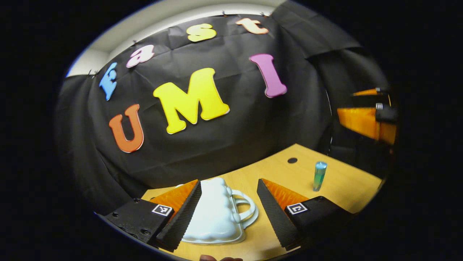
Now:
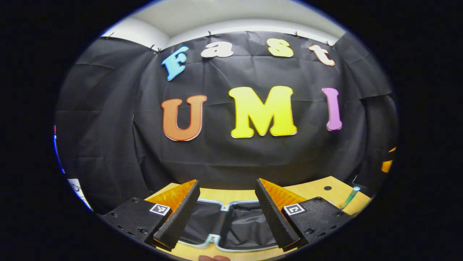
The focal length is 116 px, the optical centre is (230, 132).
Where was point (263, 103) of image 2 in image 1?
[186, 92]
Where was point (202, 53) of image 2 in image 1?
[128, 64]
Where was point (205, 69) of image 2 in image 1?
[132, 78]
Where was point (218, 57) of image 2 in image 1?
[140, 63]
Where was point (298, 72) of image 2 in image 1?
[222, 49]
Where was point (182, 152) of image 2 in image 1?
[139, 160]
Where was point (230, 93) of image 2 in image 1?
[154, 94]
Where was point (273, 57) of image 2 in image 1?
[193, 43]
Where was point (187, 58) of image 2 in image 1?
[116, 74]
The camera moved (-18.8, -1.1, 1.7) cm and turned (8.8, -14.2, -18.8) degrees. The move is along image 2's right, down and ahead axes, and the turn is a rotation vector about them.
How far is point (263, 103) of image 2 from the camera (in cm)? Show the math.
Match in image 1: (186, 92)
Lens distortion: too large to triangulate
Estimated depth ≈ 57.5 cm
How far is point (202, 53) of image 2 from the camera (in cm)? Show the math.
Match in image 1: (128, 64)
Lens distortion: too large to triangulate
Estimated depth ≈ 66.7 cm
